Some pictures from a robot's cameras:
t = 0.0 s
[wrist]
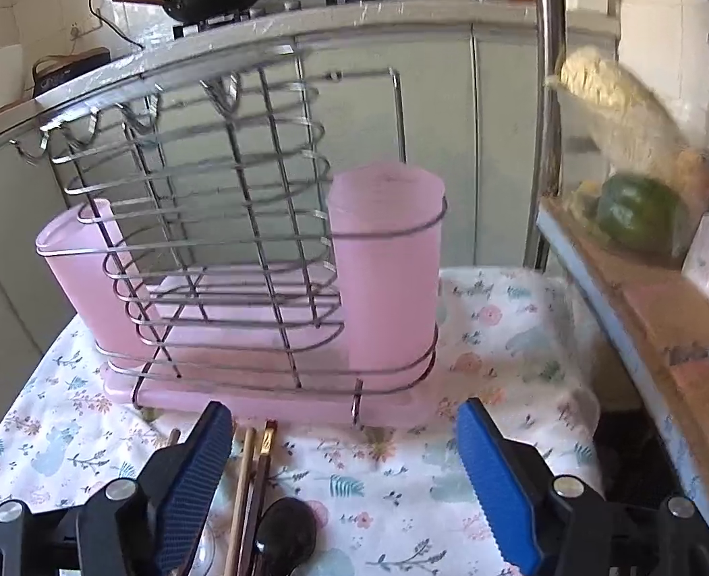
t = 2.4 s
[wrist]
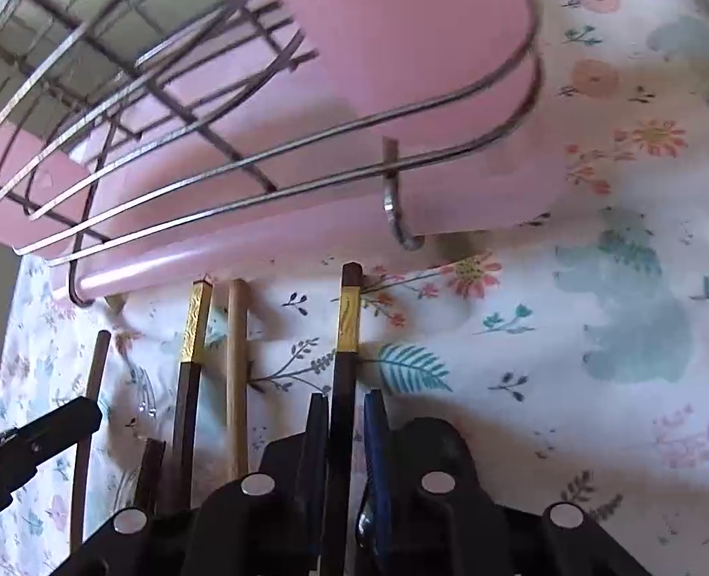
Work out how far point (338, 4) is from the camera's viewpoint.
roughly 0.067 metres
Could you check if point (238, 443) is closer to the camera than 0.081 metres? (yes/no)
no
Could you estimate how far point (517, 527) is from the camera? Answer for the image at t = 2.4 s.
roughly 0.068 metres
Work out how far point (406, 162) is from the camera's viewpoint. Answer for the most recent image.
roughly 0.111 metres
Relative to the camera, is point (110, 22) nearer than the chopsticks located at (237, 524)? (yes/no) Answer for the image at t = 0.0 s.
no
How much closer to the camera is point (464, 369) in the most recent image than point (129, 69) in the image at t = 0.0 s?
0.686 metres
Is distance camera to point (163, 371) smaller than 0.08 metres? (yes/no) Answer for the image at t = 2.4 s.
no
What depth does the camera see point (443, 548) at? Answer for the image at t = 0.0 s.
roughly 0.203 metres
